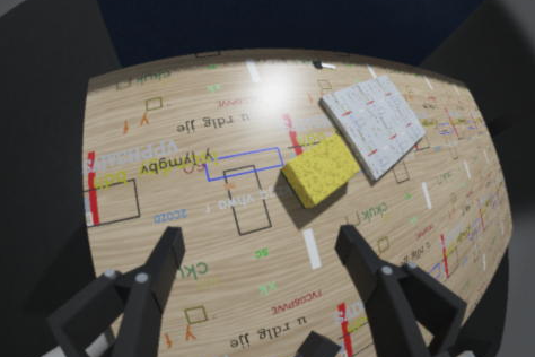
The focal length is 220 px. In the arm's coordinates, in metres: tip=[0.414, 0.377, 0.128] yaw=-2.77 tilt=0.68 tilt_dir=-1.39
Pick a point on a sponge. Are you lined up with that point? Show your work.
Sponge: pixel (319, 171)
Where the gripper would land if lowered straight down: (231, 240)
Offset right in the image ≈ 0.112 m
Offset up in the image ≈ 0.087 m
Image right, in the arm's axes = (cos(yaw), sin(yaw)) = (cos(-2.77), sin(-2.77)) = (-0.932, -0.363)
Image up, in the arm's axes = (-sin(yaw), cos(yaw)) = (0.363, -0.932)
Move = offset right × image right + offset up × image up = 0.112 × (-0.932, -0.363) + 0.087 × (0.363, -0.932) = (-0.073, -0.122) m
Goal = tip + move = (0.414, 0.377) + (-0.073, -0.122) = (0.341, 0.255) m
Distance to move = √((-0.073)² + (-0.122)²) = 0.142 m
Lined up (within 0.02 m)? 0.142 ≥ 0.02, so no
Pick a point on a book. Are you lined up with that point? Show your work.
Book: pixel (374, 122)
Where the gripper would land if lowered straight down: (231, 240)
Offset right in the image ≈ 0.261 m
Offset up in the image ≈ 0.199 m
Image right, in the arm's axes = (cos(yaw), sin(yaw)) = (cos(-2.77), sin(-2.77)) = (-0.932, -0.363)
Image up, in the arm's axes = (-sin(yaw), cos(yaw)) = (0.363, -0.932)
Move = offset right × image right + offset up × image up = 0.261 × (-0.932, -0.363) + 0.199 × (0.363, -0.932) = (-0.171, -0.280) m
Goal = tip + move = (0.414, 0.377) + (-0.171, -0.280) = (0.243, 0.097) m
Distance to move = √((-0.171)² + (-0.280)²) = 0.328 m
Lined up (within 0.02 m)? 0.328 ≥ 0.02, so no
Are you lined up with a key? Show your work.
Key: pixel (321, 66)
Where the gripper would land if lowered straight down: (231, 240)
Offset right in the image ≈ 0.173 m
Offset up in the image ≈ 0.322 m
Image right, in the arm's axes = (cos(yaw), sin(yaw)) = (cos(-2.77), sin(-2.77)) = (-0.932, -0.363)
Image up, in the arm's axes = (-sin(yaw), cos(yaw)) = (0.363, -0.932)
Move = offset right × image right + offset up × image up = 0.173 × (-0.932, -0.363) + 0.322 × (0.363, -0.932) = (-0.044, -0.363) m
Goal = tip + move = (0.414, 0.377) + (-0.044, -0.363) = (0.370, 0.014) m
Distance to move = √((-0.044)² + (-0.363)²) = 0.366 m
Lined up (within 0.02 m)? 0.366 ≥ 0.02, so no
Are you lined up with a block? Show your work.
Block: pixel (318, 349)
Where the gripper would land if lowered straight down: (231, 240)
Offset right in the image ≈ 0.107 m
Offset up in the image ≈ -0.149 m
Image right, in the arm's axes = (cos(yaw), sin(yaw)) = (cos(-2.77), sin(-2.77)) = (-0.932, -0.363)
Image up, in the arm's axes = (-sin(yaw), cos(yaw)) = (0.363, -0.932)
Move = offset right × image right + offset up × image up = 0.107 × (-0.932, -0.363) + (-0.149) × (0.363, -0.932) = (-0.154, 0.100) m
Goal = tip + move = (0.414, 0.377) + (-0.154, 0.100) = (0.260, 0.477) m
Distance to move = √((-0.154)² + 0.100²) = 0.184 m
Lined up (within 0.02 m)? 0.184 ≥ 0.02, so no
